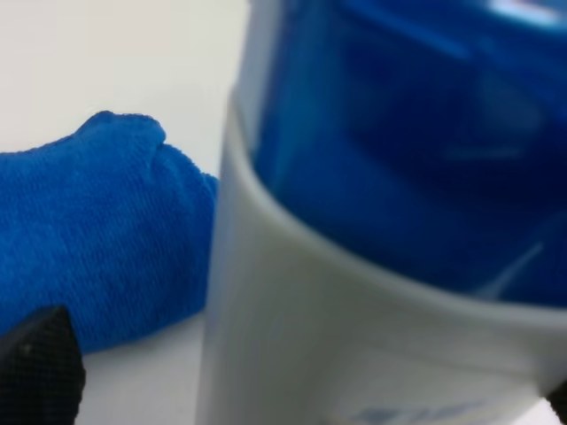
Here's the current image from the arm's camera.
Quick one: depth of the spot at pixel [109, 232], in m? Format: JSON -> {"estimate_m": 0.143}
How far back from the lens is the spot at pixel [110, 304], in m? Format: JSON -> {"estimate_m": 0.144}
What is the distance between the camera and the spot at pixel [175, 190], in m? Format: JSON -> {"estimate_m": 0.150}
